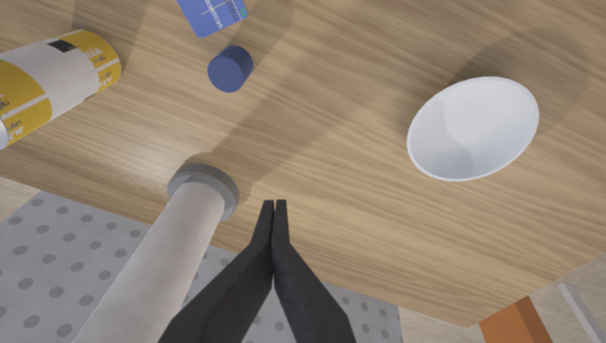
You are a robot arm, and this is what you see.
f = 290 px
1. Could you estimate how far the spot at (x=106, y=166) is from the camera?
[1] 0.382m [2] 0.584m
1
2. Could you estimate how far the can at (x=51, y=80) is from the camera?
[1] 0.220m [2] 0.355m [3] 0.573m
1
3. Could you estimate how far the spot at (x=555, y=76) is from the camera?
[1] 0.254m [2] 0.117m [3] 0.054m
1
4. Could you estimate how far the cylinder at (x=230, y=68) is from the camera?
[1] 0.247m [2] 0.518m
1
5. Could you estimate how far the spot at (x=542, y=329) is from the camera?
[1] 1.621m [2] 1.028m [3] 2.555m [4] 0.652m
2
